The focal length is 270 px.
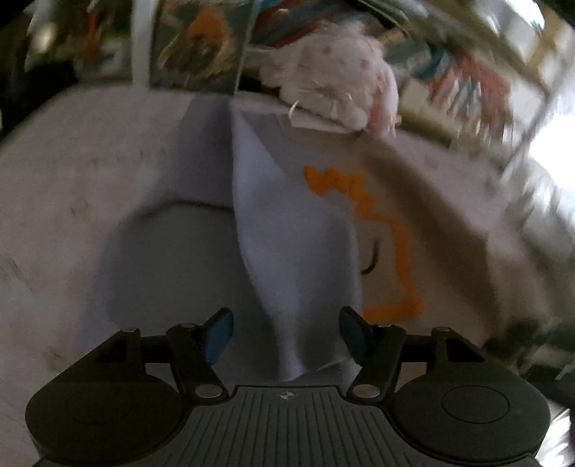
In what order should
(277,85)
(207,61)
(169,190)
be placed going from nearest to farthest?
(169,190) → (207,61) → (277,85)

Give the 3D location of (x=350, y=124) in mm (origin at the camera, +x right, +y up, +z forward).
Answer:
(103, 205, 405)

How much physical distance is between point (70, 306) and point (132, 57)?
0.45m

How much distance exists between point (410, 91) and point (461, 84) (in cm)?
17.3

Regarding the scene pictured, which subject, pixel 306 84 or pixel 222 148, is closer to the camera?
pixel 222 148

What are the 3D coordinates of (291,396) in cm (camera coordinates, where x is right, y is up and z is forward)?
(0.1, -3.6, 5.8)

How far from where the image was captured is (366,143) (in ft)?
1.24

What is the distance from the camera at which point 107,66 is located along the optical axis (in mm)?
376

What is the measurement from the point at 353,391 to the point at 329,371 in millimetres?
114

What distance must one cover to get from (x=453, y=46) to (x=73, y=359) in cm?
88.2

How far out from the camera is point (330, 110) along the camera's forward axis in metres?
0.39

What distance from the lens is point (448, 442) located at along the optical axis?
0.04 metres

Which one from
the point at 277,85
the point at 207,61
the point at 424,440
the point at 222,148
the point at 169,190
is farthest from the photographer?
the point at 277,85

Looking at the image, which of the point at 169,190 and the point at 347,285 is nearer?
the point at 347,285

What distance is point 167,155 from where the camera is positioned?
0.912 feet

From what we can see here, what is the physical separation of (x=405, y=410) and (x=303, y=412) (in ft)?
0.08

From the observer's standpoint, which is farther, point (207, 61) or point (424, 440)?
point (207, 61)

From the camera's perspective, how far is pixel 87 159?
0.24 meters

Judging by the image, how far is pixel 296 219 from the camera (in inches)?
8.17

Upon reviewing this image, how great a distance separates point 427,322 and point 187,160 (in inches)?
11.75

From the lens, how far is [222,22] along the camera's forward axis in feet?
0.99

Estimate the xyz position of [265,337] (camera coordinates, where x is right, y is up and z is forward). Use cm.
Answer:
(-1.6, -6.2, 17.8)

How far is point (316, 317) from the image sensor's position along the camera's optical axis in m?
0.17
